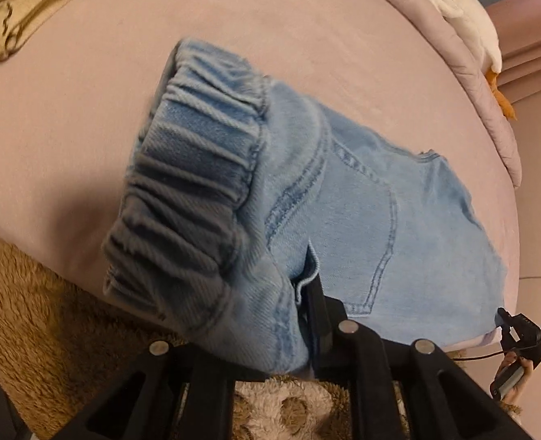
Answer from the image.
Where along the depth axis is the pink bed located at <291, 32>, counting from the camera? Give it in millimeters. About 186 millimeters from the camera.
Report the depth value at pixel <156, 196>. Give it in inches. I'd estimate 2.8 inches.
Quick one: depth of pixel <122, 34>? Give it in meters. About 0.115 meters from the camera.
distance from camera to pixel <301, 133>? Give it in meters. About 0.128 meters from the camera.
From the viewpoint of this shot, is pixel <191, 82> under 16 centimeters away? Yes
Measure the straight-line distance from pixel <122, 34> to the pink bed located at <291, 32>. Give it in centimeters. Looks like 15.0 centimeters.
